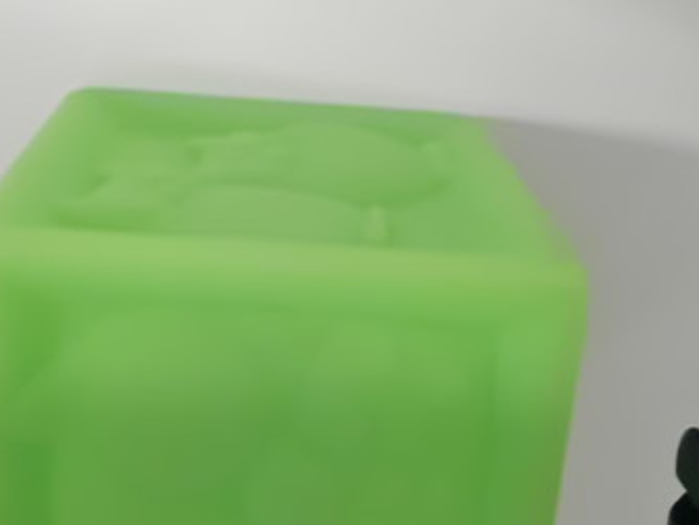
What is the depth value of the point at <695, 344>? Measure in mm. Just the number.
150
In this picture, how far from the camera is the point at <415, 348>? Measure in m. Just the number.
0.09
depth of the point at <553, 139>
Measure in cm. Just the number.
14
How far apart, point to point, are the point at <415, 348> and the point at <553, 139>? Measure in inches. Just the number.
2
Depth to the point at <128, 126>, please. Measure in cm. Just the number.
12
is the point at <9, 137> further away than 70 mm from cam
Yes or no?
Yes.
